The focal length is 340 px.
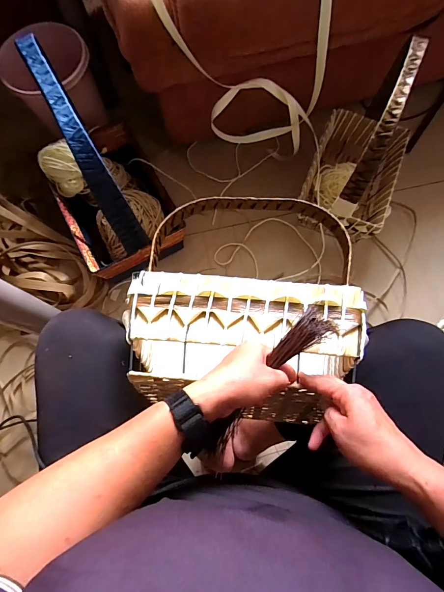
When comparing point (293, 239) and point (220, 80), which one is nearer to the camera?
point (220, 80)

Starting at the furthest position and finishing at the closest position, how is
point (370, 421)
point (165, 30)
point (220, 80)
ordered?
point (220, 80)
point (165, 30)
point (370, 421)

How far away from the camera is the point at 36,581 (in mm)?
218

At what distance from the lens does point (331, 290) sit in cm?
47.6

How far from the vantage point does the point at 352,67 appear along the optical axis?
1.042m

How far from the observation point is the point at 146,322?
0.458 meters

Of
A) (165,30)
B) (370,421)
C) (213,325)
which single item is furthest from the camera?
(165,30)

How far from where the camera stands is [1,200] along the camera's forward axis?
99.5 cm

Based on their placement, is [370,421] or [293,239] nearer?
[370,421]

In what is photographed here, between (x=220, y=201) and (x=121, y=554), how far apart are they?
24.69 inches

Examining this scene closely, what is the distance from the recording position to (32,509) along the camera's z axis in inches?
10.16

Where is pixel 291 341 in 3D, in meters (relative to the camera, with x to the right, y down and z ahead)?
(0.079, 0.052, 0.382)

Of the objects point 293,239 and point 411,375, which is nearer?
point 411,375

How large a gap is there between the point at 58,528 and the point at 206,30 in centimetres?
81.8

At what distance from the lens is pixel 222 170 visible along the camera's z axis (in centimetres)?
114.6

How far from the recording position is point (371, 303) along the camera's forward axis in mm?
957

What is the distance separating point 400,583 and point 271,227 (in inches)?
35.92

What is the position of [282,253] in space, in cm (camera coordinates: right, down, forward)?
(18.8, -13.2, 104.6)

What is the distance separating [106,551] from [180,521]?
5.3 centimetres

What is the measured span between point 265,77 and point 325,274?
53.9cm

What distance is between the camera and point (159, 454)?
310 millimetres

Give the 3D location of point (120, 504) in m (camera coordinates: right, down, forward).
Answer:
(-0.088, 0.180, 0.288)

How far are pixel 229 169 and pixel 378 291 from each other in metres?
0.621
